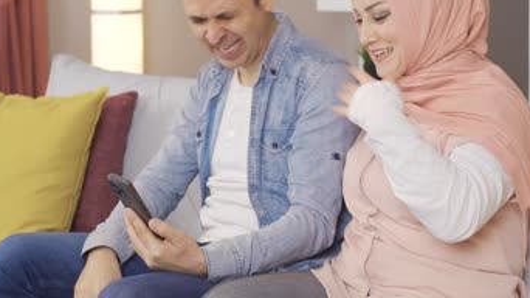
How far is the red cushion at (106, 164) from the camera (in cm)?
316.8
